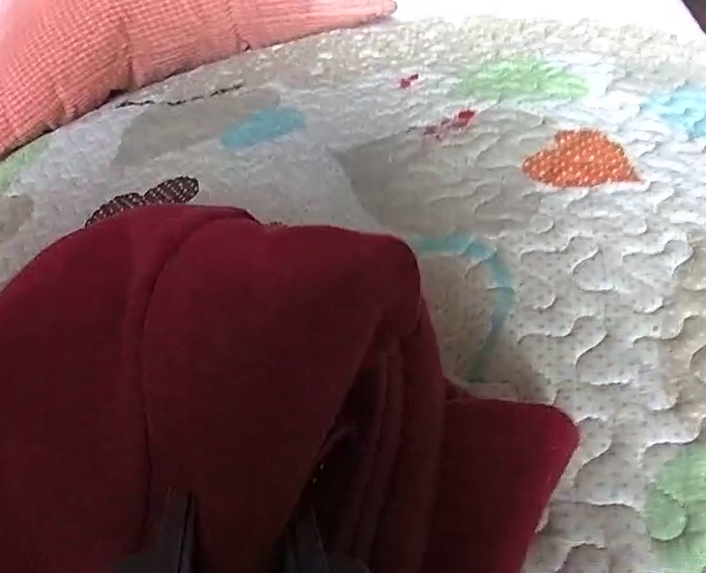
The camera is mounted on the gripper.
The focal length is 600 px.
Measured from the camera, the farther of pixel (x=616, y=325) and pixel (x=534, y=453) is pixel (x=616, y=325).
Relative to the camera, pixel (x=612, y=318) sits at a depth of 21.6 centimeters.
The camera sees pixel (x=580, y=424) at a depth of 18.6 centimeters.
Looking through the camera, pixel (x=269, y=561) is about 9.7 centimeters away.
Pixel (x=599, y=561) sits 14.8 centimeters from the camera.
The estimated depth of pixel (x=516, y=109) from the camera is 34.4 centimeters.
